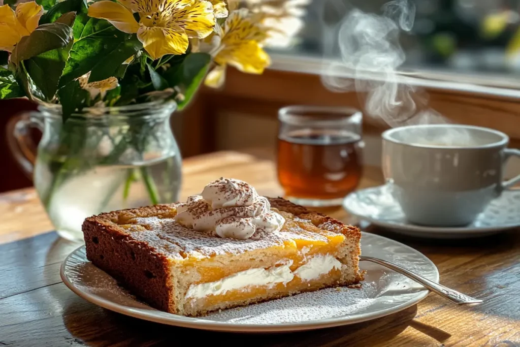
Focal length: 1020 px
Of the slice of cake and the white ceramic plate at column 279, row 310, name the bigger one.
The white ceramic plate.
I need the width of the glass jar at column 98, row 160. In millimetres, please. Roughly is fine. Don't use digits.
One hundred fifteen millimetres.
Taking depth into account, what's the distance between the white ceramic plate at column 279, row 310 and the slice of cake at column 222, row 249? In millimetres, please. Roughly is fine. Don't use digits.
Forty-nine millimetres.
